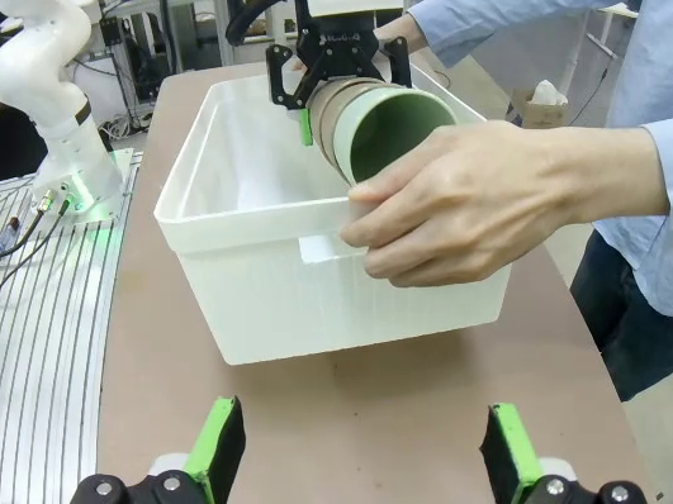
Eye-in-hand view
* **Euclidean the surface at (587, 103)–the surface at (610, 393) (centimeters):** 306.1
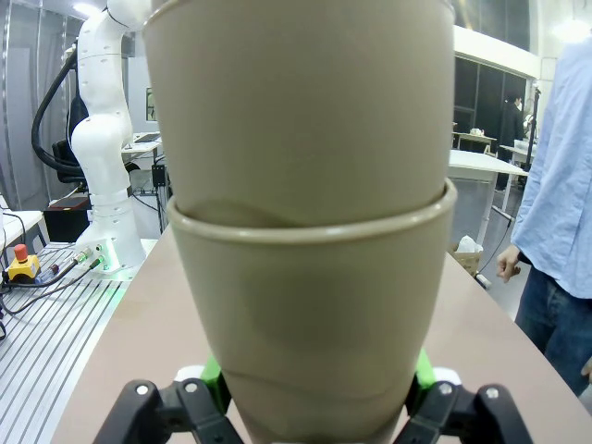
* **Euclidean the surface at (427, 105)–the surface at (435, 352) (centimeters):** 40.8
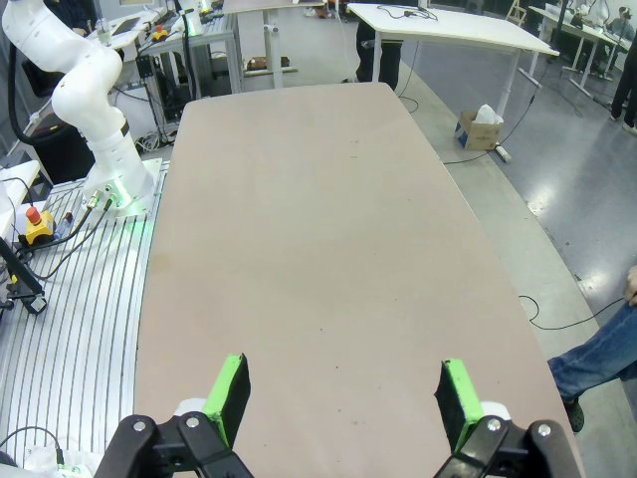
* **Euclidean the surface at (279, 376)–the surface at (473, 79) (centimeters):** 374.2
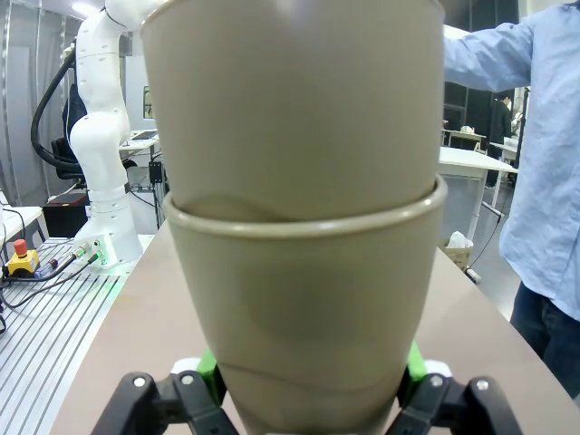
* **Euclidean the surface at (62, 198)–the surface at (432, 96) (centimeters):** 276.9
